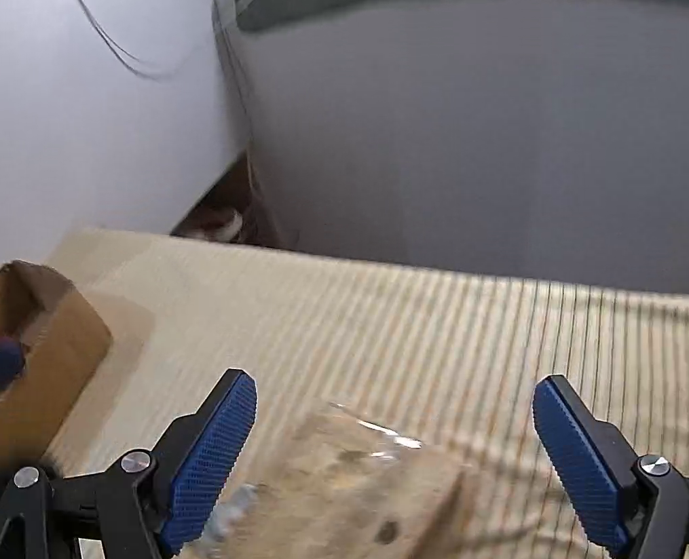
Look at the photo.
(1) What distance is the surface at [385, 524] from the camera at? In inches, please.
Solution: 5.7
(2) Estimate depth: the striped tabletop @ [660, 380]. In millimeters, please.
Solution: 183
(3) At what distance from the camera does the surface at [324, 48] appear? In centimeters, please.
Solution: 59.0
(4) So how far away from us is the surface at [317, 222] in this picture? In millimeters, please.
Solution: 883
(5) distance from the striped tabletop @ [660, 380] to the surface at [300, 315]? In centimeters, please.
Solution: 23.1
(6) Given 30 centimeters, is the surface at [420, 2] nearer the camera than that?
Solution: No
